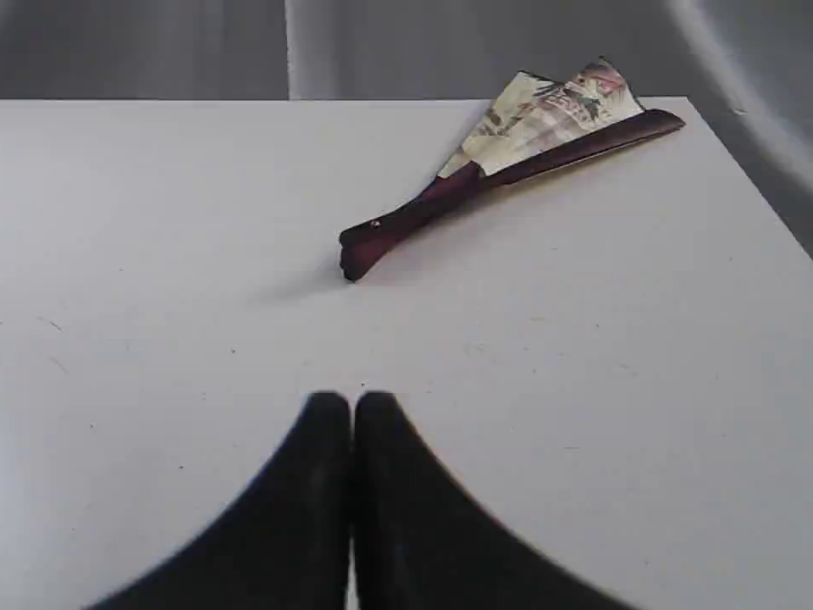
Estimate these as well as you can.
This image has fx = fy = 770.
left or right to line up w/ the fan at x=519, y=162? Use a full sentence.
The fan at x=519, y=162 is positioned to the gripper's right.
